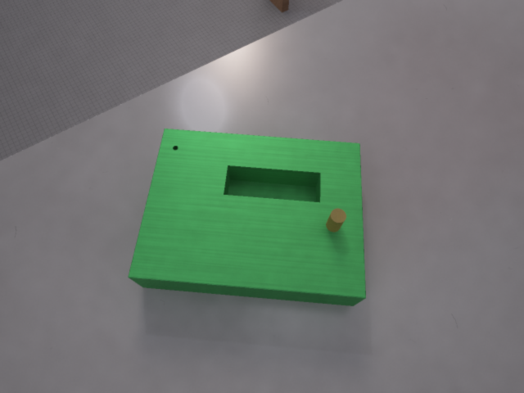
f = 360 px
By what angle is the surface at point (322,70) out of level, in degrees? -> About 0°.
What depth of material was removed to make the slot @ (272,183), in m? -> About 0.023 m.
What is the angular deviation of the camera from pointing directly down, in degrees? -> About 25°.
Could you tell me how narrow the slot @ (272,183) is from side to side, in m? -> About 0.024 m.
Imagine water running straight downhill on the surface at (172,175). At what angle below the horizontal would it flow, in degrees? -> About 0°.
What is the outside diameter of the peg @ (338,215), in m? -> About 0.010 m.
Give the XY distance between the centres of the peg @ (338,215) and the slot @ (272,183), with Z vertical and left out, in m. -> About 0.052 m.
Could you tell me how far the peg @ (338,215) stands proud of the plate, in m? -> About 0.017 m.
